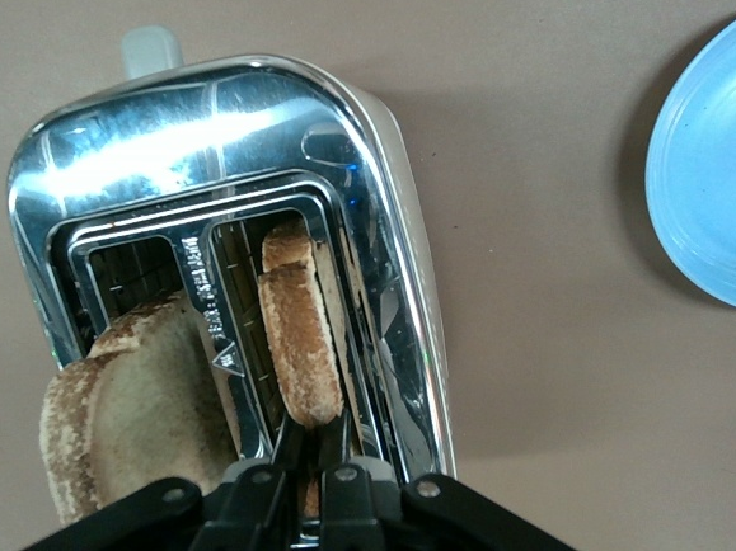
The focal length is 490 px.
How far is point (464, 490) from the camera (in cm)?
11.0
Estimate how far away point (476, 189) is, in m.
0.340
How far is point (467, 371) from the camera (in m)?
0.375
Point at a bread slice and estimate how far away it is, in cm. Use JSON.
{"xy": [291, 302], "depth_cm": 15.2}
